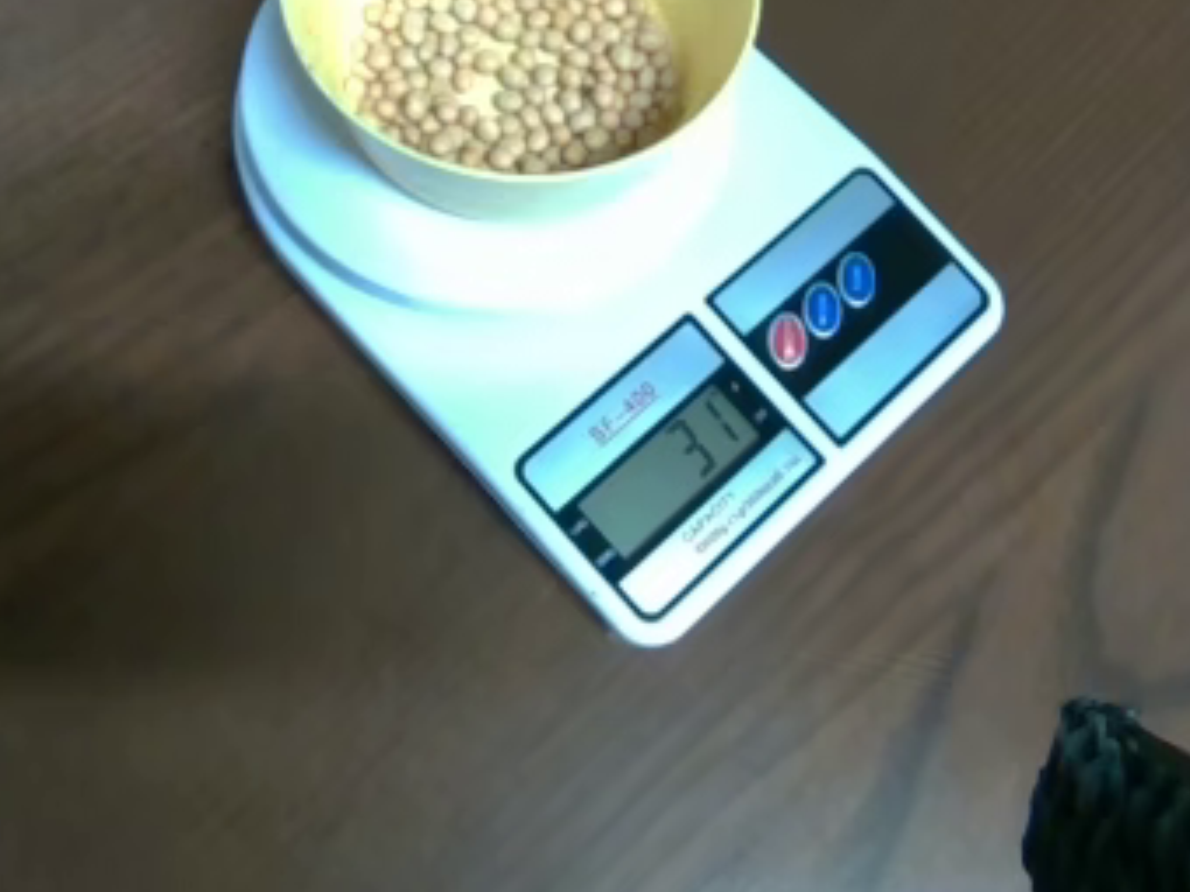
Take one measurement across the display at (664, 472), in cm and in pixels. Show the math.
Physical size ~ 4.9 cm
Edges: (602, 530), (734, 410)
Apparent size = sqrt((734 - 602)**2 + (530 - 410)**2) = 178 px
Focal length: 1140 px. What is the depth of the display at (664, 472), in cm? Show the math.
Depth = focal length * physical size / apparent size = 1140 * 4.9 / 178 = 31.4 cm
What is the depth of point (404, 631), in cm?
30.3
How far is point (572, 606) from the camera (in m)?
0.306
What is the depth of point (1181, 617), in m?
0.311
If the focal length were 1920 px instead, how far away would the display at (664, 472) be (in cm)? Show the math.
Depth = focal length * physical size / apparent size = 1920 * 4.9 / 178 = 52.9 cm
